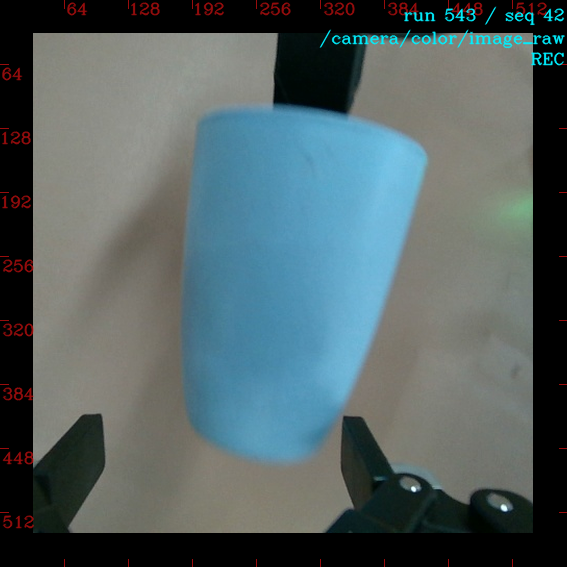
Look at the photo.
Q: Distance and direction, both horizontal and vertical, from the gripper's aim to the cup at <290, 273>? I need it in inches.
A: Roughly 1.2 inches to the right and 2.6 inches up.
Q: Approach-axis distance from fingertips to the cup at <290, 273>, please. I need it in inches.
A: Around 1.5 inches forward.
